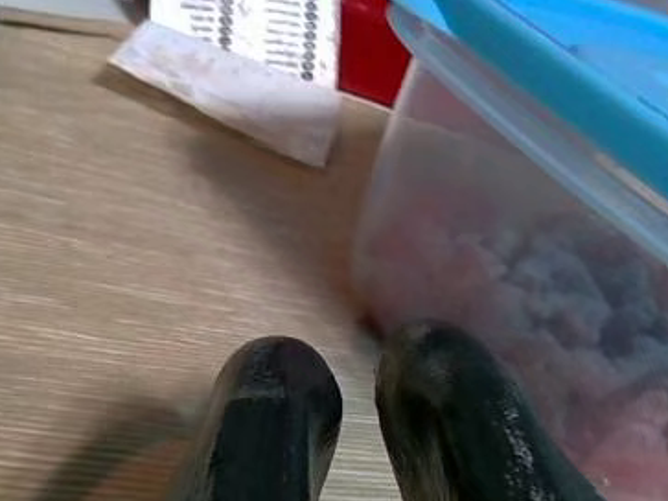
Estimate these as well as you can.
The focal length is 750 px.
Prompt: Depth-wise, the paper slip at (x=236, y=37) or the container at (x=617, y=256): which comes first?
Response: the container

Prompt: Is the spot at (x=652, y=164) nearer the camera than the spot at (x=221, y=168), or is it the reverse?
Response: the spot at (x=652, y=164)

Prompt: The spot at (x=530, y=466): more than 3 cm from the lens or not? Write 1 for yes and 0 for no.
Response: 1

